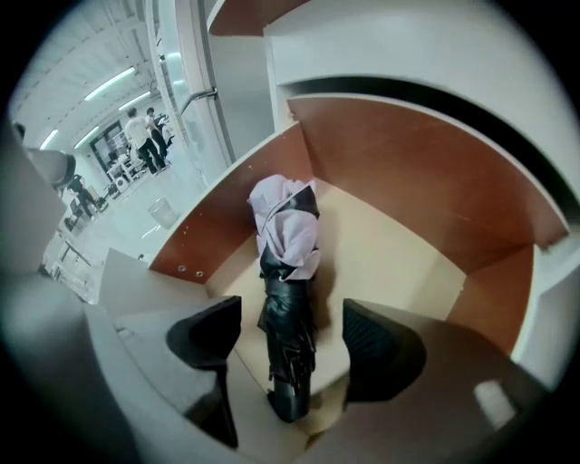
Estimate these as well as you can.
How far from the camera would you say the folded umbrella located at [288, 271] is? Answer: 10.4 centimeters
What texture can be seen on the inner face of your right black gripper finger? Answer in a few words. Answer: Fine ridges
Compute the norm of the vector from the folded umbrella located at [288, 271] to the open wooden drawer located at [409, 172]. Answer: 13.6 centimeters
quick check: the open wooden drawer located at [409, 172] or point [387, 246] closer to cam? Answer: the open wooden drawer located at [409, 172]
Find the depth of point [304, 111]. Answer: 12.5 centimeters
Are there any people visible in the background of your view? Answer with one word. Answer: Yes
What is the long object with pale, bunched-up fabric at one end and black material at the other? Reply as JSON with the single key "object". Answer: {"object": "folded umbrella"}
